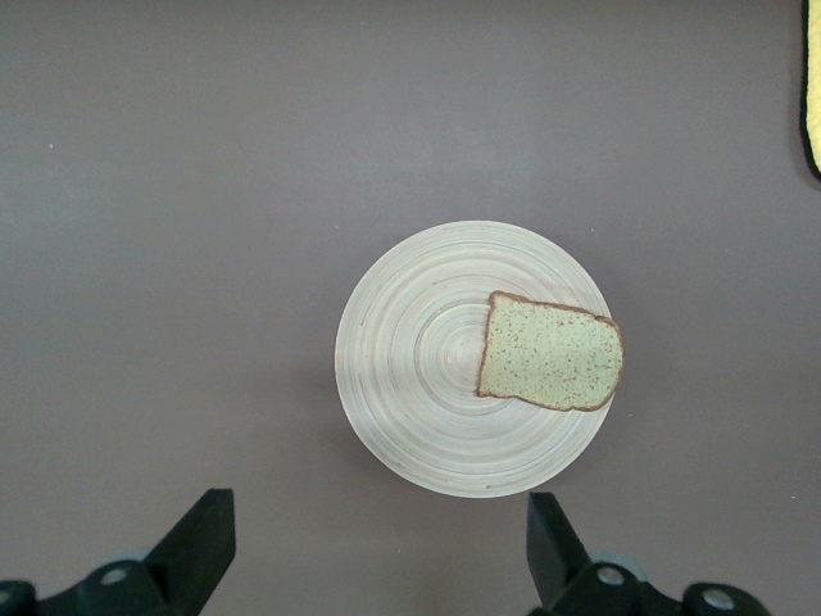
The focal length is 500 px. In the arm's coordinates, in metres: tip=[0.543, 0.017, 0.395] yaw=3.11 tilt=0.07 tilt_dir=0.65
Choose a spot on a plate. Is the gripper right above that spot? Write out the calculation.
Plate: at (412, 326)
Where the gripper would land: (425, 322)
Offset right in the image ≈ -0.015 m
Offset up in the image ≈ -0.004 m
Image right, in the arm's axes = (cos(yaw), sin(yaw)) = (cos(3.11), sin(3.11)) = (-1.000, 0.032)
Image up, in the arm's axes = (-sin(yaw), cos(yaw)) = (-0.032, -1.000)
Move = offset right × image right + offset up × image up = -0.015 × (-1.000, 0.032) + (-0.004) × (-0.032, -1.000) = (0.015, 0.004) m
Goal = tip + move = (0.543, 0.017) + (0.015, 0.004) = (0.558, 0.021) m
Length of the move = √(0.015² + 0.004²) = 0.016 m
Lined up (within 0.02 m)? 0.016 < 0.02, so yes
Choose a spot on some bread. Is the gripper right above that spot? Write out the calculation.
Bread: at (554, 356)
Where the gripper would land: (425, 322)
Offset right in the image ≈ 0.133 m
Offset up in the image ≈ -0.032 m
Image right, in the arm's axes = (cos(yaw), sin(yaw)) = (cos(3.11), sin(3.11)) = (-1.000, 0.032)
Image up, in the arm's axes = (-sin(yaw), cos(yaw)) = (-0.032, -1.000)
Move = offset right × image right + offset up × image up = 0.133 × (-1.000, 0.032) + (-0.032) × (-0.032, -1.000) = (-0.132, 0.036) m
Goal = tip + move = (0.543, 0.017) + (-0.132, 0.036) = (0.411, 0.053) m
Length of the move = √((-0.132)² + 0.036²) = 0.137 m
Lined up (within 0.02 m)? 0.137 ≥ 0.02, so no
